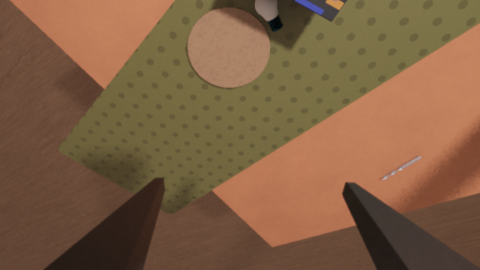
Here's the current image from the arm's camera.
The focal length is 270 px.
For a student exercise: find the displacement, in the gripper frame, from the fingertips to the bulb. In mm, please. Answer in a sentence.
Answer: It needs 25 millimetres right, 47 millimetres up and 179 millimetres forward.
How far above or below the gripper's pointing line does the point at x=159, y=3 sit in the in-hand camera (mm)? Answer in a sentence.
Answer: Shift 51 millimetres up to line up.
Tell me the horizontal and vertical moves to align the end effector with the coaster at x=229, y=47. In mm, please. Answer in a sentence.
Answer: It needs 10 millimetres left and 10 millimetres up.
